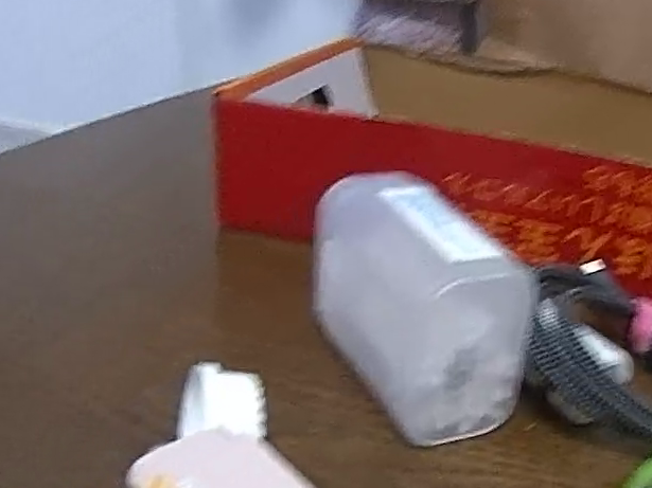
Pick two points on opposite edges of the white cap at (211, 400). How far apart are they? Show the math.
True span ≈ 2.3 cm
Endpoints: (180, 399), (265, 402)
Span in the image = √((265 - 180)² + (402 - 399)²) = 85 px
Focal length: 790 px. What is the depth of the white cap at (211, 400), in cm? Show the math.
Distance = focal length · true span / span in the image = 790 · 2.3 / 85 = 21.4 cm
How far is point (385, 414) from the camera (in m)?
0.276
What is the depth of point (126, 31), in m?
0.986
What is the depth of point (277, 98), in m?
0.442
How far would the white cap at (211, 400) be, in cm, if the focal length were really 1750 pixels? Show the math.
Distance = focal length · true span / span in the image = 1750 · 2.3 / 85 = 47.4 cm
